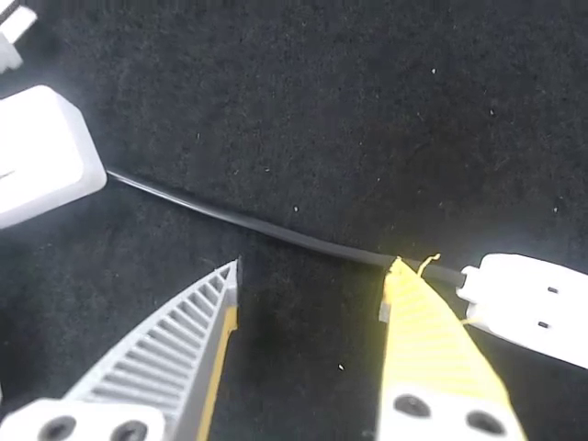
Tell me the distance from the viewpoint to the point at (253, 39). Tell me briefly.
In this image, the depth of the point at (253, 39) is roughly 15.9 cm.

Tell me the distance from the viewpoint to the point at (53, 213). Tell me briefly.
In this image, the depth of the point at (53, 213) is roughly 13.9 cm.

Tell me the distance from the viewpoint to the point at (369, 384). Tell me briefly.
In this image, the depth of the point at (369, 384) is roughly 14.8 cm.

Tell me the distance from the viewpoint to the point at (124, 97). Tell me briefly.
In this image, the depth of the point at (124, 97) is roughly 14.9 cm.

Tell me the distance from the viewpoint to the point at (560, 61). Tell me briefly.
In this image, the depth of the point at (560, 61) is roughly 17.8 cm.

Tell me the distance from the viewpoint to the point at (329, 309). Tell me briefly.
In this image, the depth of the point at (329, 309) is roughly 14.9 cm.

